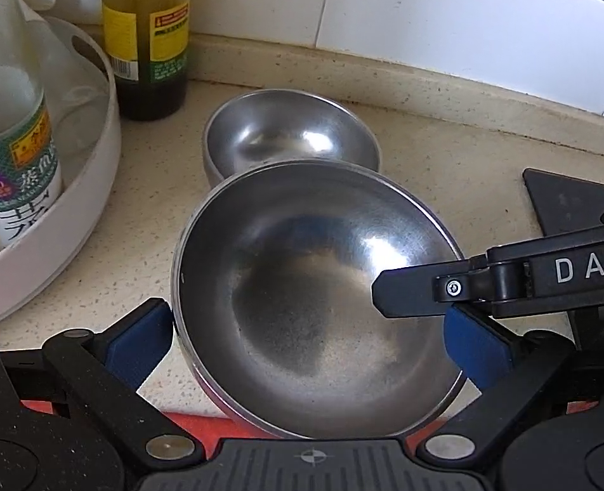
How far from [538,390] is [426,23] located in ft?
1.214

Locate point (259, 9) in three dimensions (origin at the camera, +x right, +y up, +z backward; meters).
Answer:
(-0.036, 0.196, -0.364)

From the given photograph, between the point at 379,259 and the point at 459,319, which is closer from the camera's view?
the point at 459,319

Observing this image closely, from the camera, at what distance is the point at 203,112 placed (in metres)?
0.384

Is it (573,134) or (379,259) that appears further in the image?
(573,134)

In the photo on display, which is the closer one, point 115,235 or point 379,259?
point 379,259

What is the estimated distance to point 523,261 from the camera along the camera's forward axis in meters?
0.106

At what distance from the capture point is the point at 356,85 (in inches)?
16.03

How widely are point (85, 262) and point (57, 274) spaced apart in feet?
0.078

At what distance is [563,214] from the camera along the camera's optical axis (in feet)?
1.236

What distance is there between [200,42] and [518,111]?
309 millimetres

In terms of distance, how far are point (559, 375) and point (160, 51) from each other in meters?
0.322

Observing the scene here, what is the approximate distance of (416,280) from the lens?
0.140m

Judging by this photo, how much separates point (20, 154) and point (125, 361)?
134 millimetres

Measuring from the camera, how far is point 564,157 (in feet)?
1.444

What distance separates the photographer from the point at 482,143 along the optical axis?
0.428m

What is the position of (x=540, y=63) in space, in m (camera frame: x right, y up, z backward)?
(0.228, 0.169, -0.389)

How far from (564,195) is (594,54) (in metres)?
0.145

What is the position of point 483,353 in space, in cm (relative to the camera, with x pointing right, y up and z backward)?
(4.5, -2.8, -11.1)

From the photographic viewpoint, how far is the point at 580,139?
0.444 m

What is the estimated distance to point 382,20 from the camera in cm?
36.8

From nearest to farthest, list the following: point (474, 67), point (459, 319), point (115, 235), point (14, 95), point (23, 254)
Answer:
point (459, 319) < point (14, 95) < point (23, 254) < point (115, 235) < point (474, 67)

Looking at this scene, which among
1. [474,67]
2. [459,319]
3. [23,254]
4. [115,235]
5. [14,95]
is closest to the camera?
[459,319]
